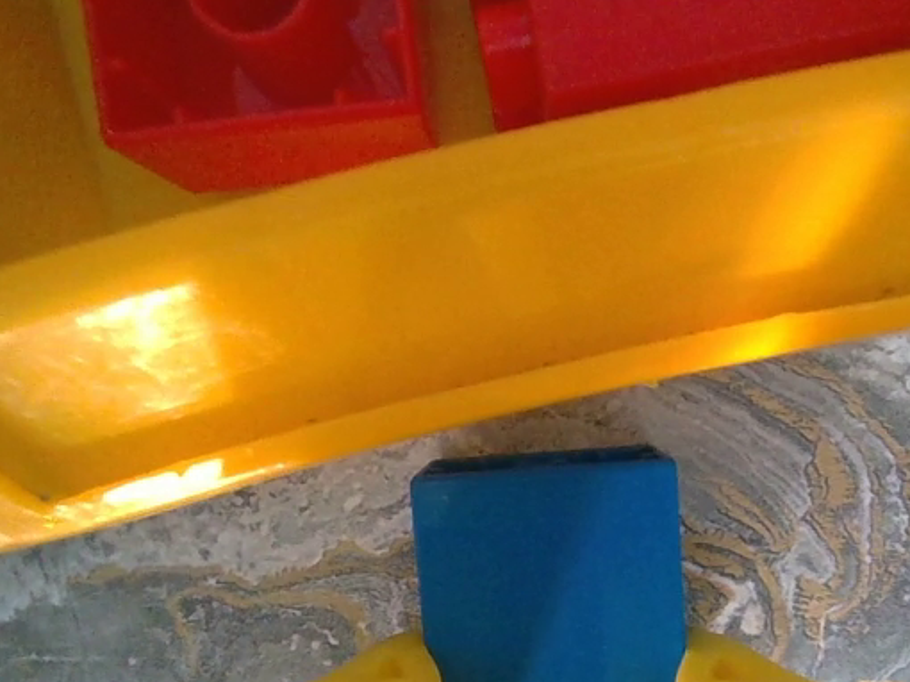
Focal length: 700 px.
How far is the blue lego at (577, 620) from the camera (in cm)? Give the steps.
Actual size ≈ 3.1 cm
Edges: (423, 632), (683, 613)
Size in pixels = √((683 − 423)² + (632 − 613)²) = 261 px
Distance = focal length × actual size / size in pixels = 700 × 3.1 / 261 = 8.3 cm
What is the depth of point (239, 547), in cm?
9.9
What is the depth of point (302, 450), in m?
0.064
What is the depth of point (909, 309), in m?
0.063
